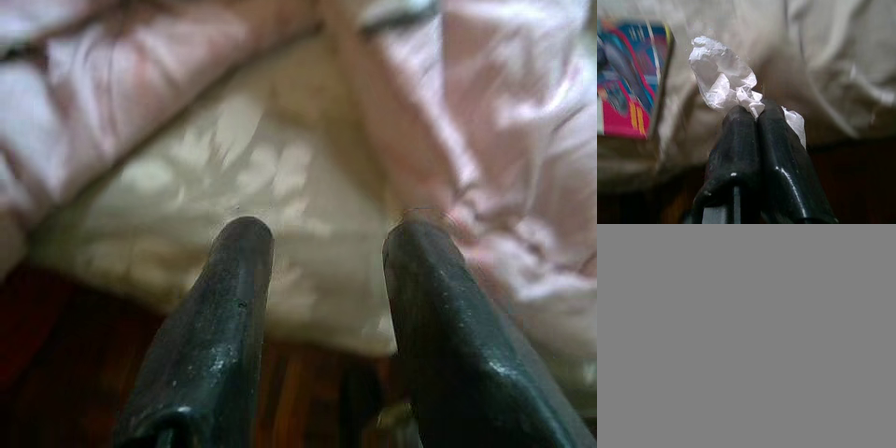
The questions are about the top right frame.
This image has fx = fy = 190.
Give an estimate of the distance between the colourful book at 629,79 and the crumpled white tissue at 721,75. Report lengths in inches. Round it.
6

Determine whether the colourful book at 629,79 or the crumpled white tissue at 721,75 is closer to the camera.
crumpled white tissue

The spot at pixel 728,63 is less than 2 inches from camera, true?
no

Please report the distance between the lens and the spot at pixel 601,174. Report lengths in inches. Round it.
10

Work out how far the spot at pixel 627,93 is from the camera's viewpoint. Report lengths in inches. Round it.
8

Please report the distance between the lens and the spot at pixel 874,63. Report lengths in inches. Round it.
9

